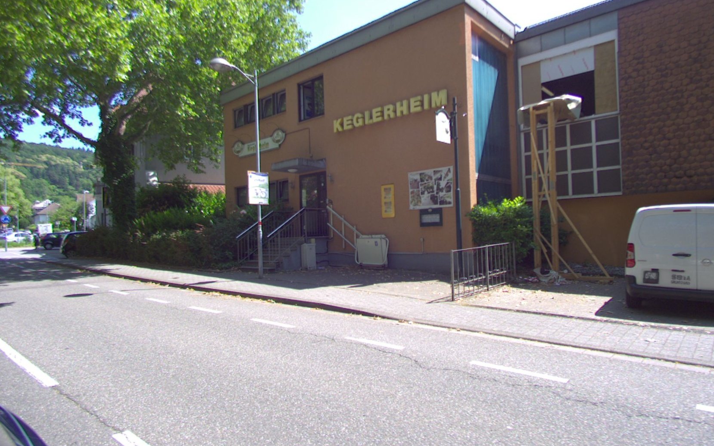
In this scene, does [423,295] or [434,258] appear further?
[434,258]

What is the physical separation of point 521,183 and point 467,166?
330 cm

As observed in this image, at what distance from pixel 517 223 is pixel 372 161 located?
4.94 meters

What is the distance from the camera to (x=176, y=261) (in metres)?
15.5

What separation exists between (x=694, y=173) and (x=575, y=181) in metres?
2.90

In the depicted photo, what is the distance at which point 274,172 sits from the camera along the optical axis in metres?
15.0

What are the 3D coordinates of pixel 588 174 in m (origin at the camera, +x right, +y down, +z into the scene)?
(6.76, -1.38, 12.37)

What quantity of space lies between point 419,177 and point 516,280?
12.7 feet

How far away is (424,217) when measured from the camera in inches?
481

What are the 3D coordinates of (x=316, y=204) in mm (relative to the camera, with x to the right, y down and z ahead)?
(-1579, -693, 16699)

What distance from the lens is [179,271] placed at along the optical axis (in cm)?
1545

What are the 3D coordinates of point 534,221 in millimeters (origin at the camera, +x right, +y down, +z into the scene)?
(4825, -36, 11578)

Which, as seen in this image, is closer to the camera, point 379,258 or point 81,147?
point 379,258

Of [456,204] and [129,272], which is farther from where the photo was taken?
[129,272]

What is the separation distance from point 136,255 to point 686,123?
62.6ft

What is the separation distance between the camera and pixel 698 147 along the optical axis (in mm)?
10287

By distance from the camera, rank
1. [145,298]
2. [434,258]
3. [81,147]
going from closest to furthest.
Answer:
1. [145,298]
2. [434,258]
3. [81,147]

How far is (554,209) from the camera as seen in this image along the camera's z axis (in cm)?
1326

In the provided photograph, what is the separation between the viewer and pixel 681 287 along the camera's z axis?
6.66 meters

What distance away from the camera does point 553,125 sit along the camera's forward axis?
11125mm

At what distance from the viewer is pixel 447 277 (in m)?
11.8

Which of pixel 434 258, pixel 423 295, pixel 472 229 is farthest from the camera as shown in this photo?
pixel 434 258

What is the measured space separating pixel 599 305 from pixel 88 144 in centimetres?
2235
